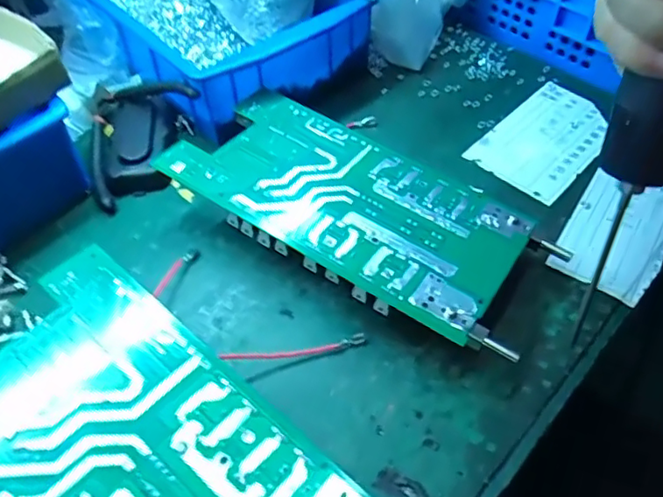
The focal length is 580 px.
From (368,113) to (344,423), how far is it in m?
0.300

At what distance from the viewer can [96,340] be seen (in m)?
0.355

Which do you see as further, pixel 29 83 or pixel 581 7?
pixel 581 7

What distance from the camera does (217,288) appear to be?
0.431 m

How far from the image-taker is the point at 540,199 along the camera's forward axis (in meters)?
0.478

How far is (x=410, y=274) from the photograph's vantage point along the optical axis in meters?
0.379

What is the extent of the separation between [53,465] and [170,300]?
136mm

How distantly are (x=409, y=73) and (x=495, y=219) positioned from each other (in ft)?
0.755

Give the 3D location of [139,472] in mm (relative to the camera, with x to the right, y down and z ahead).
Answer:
(-96, 113, 308)

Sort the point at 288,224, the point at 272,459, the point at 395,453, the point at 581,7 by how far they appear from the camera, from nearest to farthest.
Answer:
the point at 272,459, the point at 395,453, the point at 288,224, the point at 581,7

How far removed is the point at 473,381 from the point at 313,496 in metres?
0.134

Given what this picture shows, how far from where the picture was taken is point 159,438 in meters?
0.318

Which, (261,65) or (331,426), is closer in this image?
(331,426)

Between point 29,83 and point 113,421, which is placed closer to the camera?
point 113,421

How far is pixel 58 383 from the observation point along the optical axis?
33.7cm

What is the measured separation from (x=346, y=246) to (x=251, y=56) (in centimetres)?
19.4

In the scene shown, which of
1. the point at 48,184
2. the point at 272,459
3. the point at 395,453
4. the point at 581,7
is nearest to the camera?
the point at 272,459

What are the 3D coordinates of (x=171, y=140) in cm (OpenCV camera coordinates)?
(-13.9, -9.5, 51.6)

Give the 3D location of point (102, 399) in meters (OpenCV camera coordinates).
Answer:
(-0.125, 0.082, 0.332)

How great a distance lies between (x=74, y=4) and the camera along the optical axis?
0.553 m

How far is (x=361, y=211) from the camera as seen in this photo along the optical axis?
41.7cm

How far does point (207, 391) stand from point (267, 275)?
120 millimetres

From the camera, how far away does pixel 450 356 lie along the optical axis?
388mm
